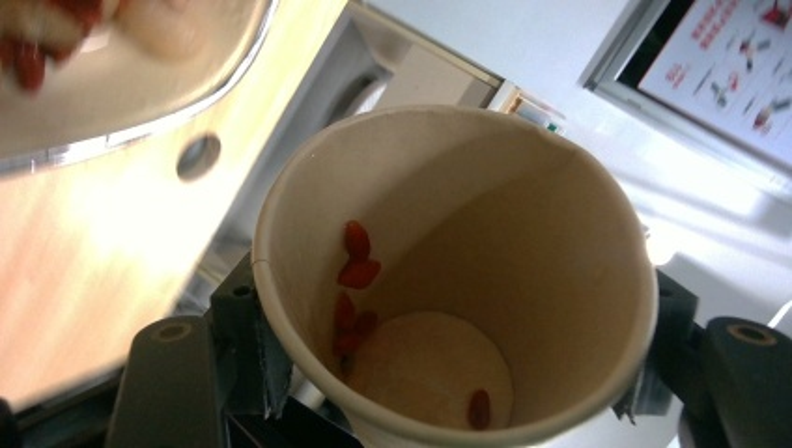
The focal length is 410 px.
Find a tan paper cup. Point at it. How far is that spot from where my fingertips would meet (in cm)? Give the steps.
Where the fingertips would meet: pixel (426, 254), depth ≈ 11.2 cm
Tan paper cup: pixel (510, 297), depth ≈ 13.7 cm
Ahead = object depth − fingertip depth = 13.7 − 11.2 = 2.5 cm
Right of the fingertips ≈ 3.1 cm
Down from the fingertips ≈ 1.6 cm
Distance = √(ahead² + right² + down²) = √(2.5² + 3.1² + 1.6²) = 4.3 cm
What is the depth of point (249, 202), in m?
1.770
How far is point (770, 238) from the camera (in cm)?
138.7
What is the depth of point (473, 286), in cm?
15.5
